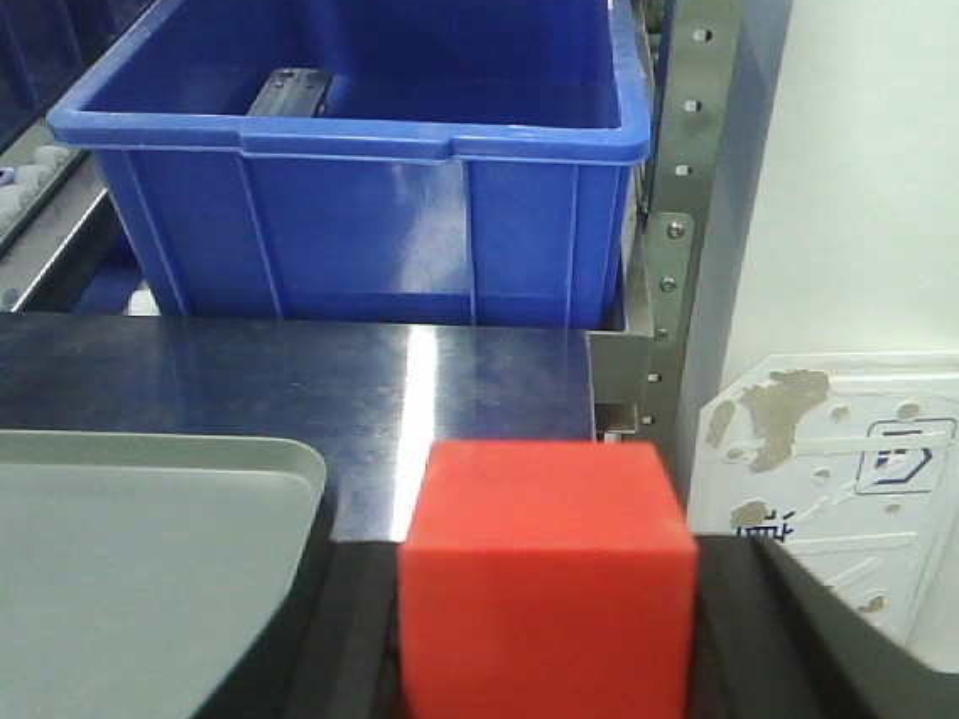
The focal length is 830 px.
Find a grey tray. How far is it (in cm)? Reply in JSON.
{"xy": [152, 549], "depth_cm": 38.6}
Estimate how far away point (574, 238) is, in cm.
53.0
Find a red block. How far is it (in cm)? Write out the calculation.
Position in the image: (549, 552)
Opposite edges: (400, 614), (690, 617)
Size in the image = √((690 - 400)² + (617 - 614)²) = 290 px
Real size ≈ 3.1 cm
Depth = focal length · real size / size in the image = 830 · 3.1 / 290 = 8.9 cm
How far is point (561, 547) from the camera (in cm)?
8.7
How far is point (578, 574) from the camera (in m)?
0.09
